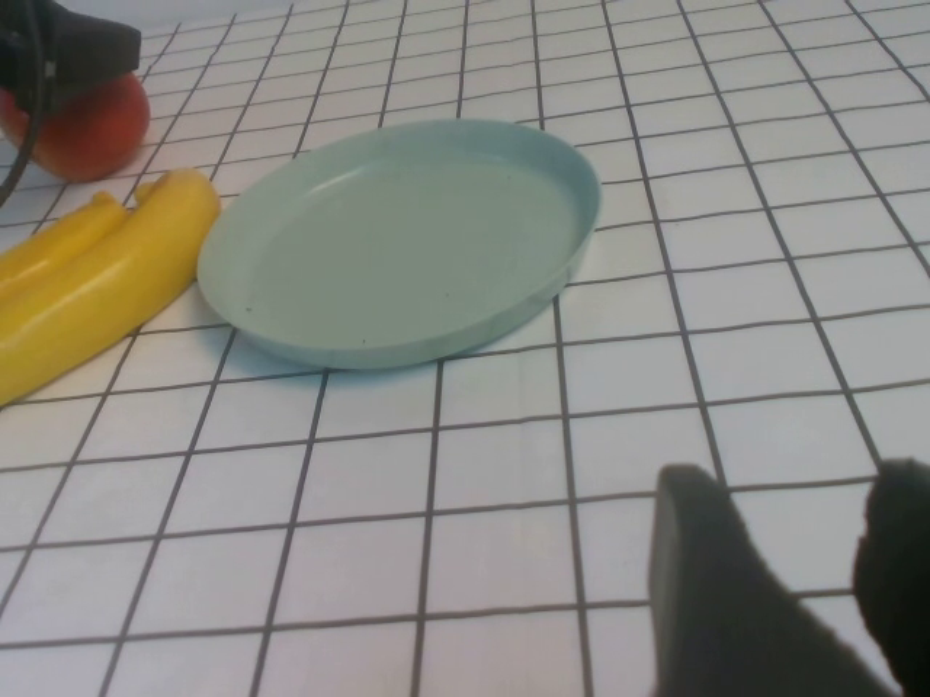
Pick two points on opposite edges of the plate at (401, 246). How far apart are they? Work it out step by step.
Actual size ≈ 18.9 cm
Edges: (207, 299), (599, 190)
Apparent size = √((599 - 207)² + (299 - 190)²) = 407 px
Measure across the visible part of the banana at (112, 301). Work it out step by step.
Actual size ≈ 4.0 cm
Edges: (76, 258), (134, 327)
Apparent size = √((134 - 76)² + (327 - 258)²) = 90 px
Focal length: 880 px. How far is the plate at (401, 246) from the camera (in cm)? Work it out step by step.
Depth = focal length × actual size / apparent size = 880 × 18.9 / 407 = 40.9 cm
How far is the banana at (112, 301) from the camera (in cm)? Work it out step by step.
Depth = focal length × actual size / apparent size = 880 × 4.0 / 90 = 39.1 cm
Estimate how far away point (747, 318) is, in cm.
35.5
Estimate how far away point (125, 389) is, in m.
0.391
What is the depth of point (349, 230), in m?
0.455
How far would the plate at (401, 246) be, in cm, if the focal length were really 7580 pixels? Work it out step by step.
Depth = focal length × actual size / apparent size = 7580 × 18.9 / 407 = 352.0 cm
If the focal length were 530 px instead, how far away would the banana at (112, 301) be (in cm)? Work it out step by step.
Depth = focal length × actual size / apparent size = 530 × 4.0 / 90 = 23.6 cm
